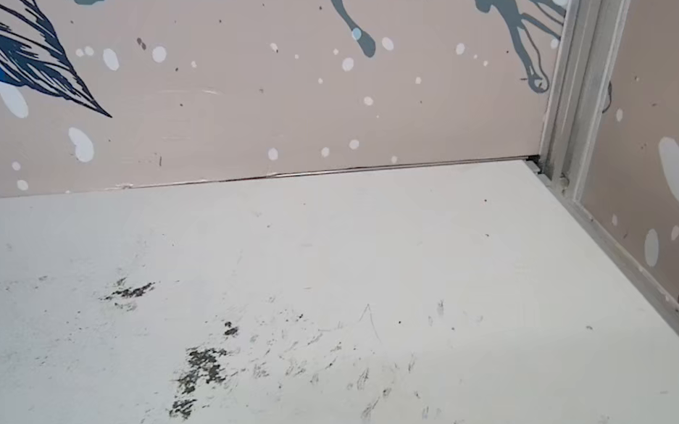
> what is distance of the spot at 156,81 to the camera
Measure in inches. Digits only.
18.2
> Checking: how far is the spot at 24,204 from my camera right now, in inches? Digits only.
17.1
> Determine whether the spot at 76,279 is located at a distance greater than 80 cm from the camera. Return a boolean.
false
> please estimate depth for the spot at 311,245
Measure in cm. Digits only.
36.9
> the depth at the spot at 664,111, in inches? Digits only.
14.5
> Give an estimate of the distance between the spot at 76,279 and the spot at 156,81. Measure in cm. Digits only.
18.7
